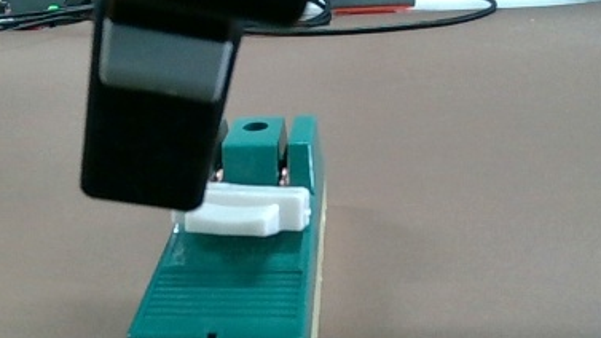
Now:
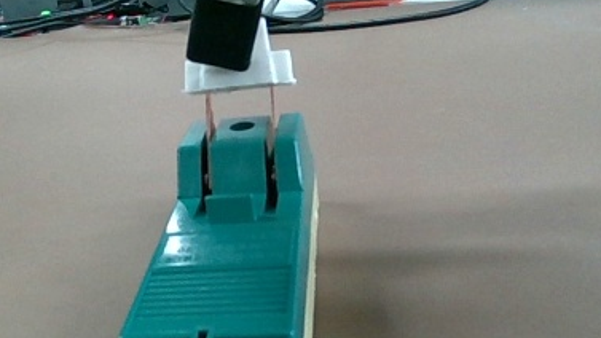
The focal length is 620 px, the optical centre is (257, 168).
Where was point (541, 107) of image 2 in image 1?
[547, 118]
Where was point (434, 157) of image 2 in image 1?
[440, 163]
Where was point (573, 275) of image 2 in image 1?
[577, 284]
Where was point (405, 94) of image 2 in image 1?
[412, 101]
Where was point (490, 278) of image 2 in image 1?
[494, 285]
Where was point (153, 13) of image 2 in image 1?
hidden
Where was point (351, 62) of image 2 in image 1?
[358, 67]
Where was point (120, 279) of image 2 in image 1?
[125, 274]
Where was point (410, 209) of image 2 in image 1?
[416, 214]
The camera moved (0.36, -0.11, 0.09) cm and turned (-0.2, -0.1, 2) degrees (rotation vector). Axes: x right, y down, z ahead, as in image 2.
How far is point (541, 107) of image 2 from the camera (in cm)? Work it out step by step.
Same point in image 1: (547, 118)
Lens distortion: small
Without the rotation = (547, 118) rotated by (0.2, 0.1, -2) degrees = (546, 106)
Disparity in x = 546 − 541 = 5 px, too small to triangulate
Estimated depth ≈ 32.5 cm
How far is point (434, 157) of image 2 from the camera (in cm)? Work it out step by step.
Same point in image 1: (440, 163)
Lens distortion: small
Without the rotation = (440, 163) rotated by (0.2, 0.1, -2) degrees = (441, 154)
Disparity in x = 441 − 434 = 7 px, too small to triangulate
Estimated depth ≈ 28.7 cm
